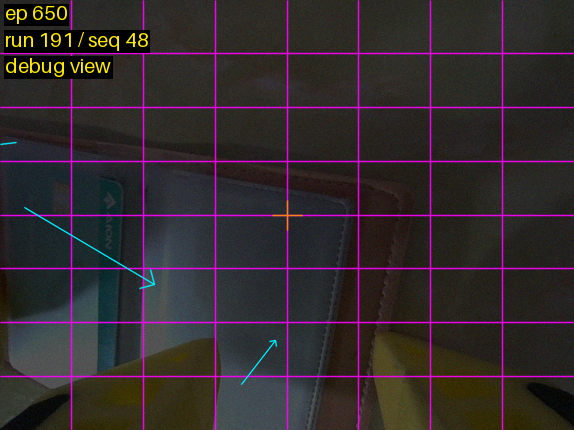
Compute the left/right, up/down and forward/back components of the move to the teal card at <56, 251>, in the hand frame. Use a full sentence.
To land the fingertips on the teal card at <56, 251>, translate the gripper 3.4 in left, 0.3 in up and 1.5 in forward.

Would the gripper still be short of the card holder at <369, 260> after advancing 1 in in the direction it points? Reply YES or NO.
NO

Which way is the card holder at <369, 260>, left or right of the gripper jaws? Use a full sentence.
Relative to the end effector, the card holder at <369, 260> falls on the right.

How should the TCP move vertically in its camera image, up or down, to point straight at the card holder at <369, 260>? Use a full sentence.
In the wrist camera image, pointing straight at the card holder at <369, 260> requires the gripper to move up.

